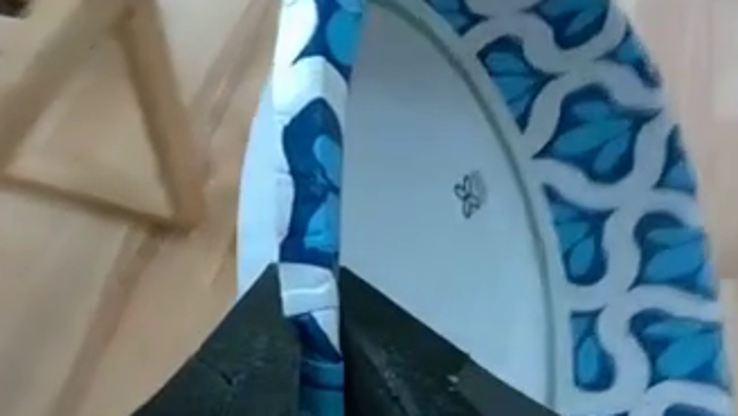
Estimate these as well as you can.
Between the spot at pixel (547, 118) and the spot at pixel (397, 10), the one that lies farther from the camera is the spot at pixel (547, 118).
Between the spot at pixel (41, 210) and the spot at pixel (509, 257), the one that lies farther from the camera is the spot at pixel (41, 210).
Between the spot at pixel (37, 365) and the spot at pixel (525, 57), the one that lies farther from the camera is the spot at pixel (37, 365).
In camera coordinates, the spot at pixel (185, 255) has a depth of 14.1 inches.
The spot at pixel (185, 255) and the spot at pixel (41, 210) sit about 3.4 inches from each other.
